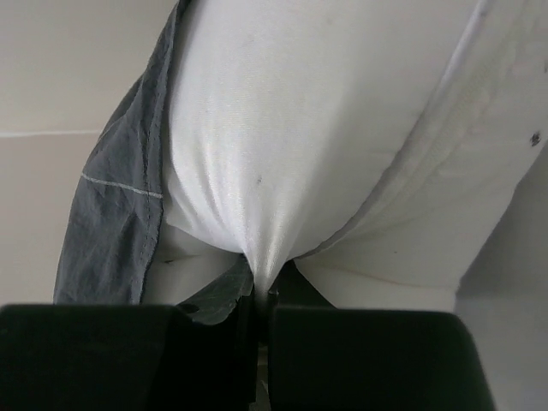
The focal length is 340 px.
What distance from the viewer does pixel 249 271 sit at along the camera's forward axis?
10.4 cm

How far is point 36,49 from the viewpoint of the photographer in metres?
0.587

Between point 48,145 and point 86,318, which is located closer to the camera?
point 86,318

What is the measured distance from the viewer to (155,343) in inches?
1.20

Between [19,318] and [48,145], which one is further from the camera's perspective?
[48,145]

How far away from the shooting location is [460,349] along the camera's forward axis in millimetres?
30

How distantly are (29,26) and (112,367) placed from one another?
711mm

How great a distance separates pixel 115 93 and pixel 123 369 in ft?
2.825

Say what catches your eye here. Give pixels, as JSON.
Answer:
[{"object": "pillow", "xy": [300, 128]}]

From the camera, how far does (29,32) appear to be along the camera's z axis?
552 mm

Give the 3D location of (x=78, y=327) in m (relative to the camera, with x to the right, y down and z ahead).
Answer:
(-0.019, 0.012, 0.031)

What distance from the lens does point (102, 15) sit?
55.0cm

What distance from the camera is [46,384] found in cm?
2.8

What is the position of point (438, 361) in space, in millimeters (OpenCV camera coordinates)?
(14, 14, 29)

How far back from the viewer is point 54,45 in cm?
58.8

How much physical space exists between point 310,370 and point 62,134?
3.293 feet
